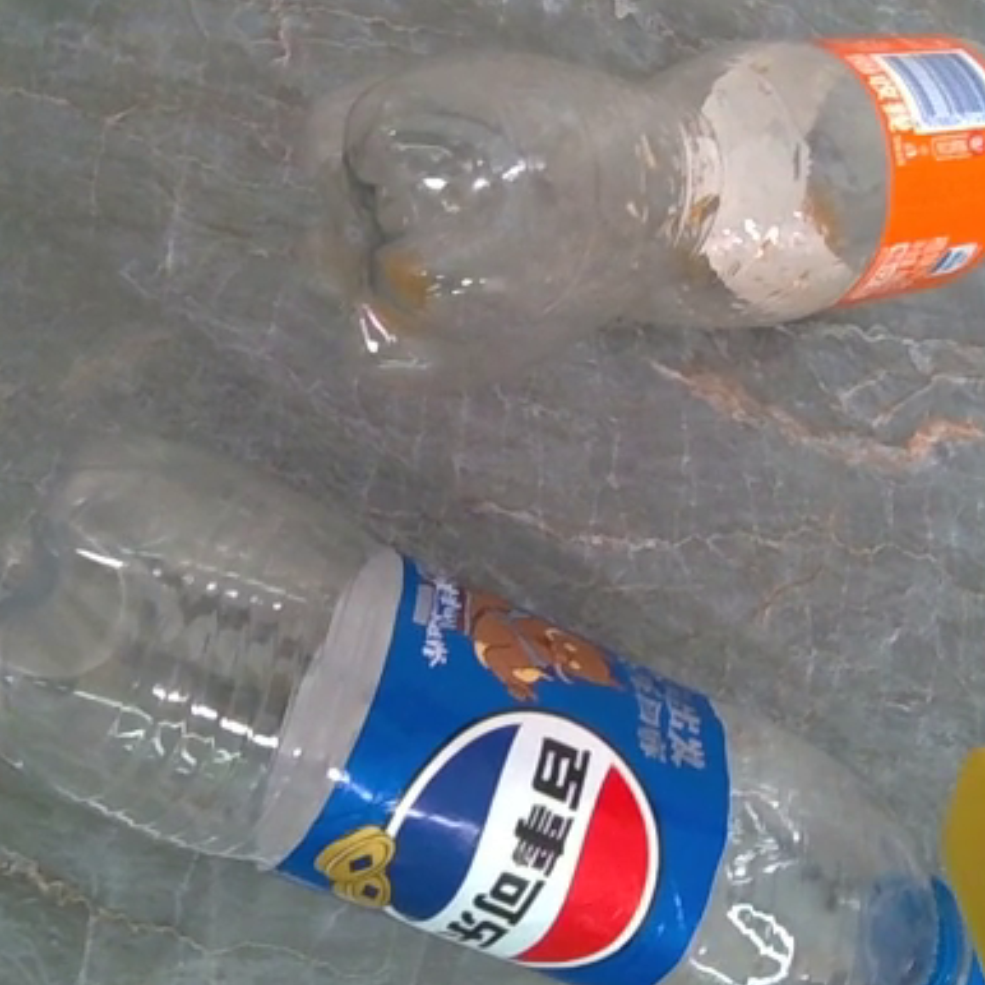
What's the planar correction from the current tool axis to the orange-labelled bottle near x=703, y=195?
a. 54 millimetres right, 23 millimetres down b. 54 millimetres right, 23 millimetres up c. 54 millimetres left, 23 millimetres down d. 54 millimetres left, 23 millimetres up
b
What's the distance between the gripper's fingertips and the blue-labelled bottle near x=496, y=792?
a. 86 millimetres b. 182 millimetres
a
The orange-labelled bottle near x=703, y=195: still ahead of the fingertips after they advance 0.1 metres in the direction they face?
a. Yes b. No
a
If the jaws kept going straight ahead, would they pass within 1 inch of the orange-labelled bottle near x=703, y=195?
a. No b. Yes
a
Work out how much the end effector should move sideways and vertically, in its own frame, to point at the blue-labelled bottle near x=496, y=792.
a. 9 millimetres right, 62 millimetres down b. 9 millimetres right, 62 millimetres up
a
